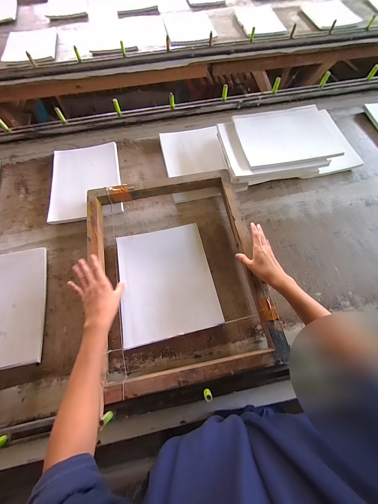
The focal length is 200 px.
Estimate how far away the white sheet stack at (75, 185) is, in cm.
62.2
